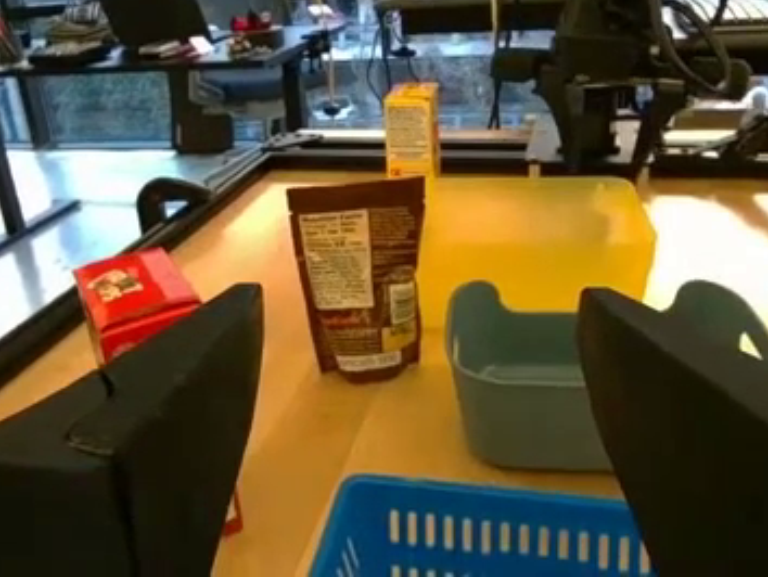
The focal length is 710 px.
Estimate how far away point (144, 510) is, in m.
0.06
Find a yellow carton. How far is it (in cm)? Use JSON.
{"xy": [413, 100], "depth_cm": 59.6}
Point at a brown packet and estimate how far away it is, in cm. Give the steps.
Position in the image: (354, 220)
Opposite edges: (303, 287), (416, 277)
Size in the image = √((416 − 303)² + (287 − 277)²) = 113 px
True size ≈ 6.7 cm
Depth = focal length × true size / size in the image = 710 × 6.7 / 113 = 42.1 cm
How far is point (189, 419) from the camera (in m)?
0.07
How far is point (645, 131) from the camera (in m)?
0.53
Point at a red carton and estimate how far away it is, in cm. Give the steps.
Position in the image: (137, 293)
Opposite edges: (88, 317), (176, 269)
Size in the image = √((176 − 88)² + (317 − 269)²) = 100 px
True size ≈ 4.2 cm
Depth = focal length × true size / size in the image = 710 × 4.2 / 100 = 29.8 cm
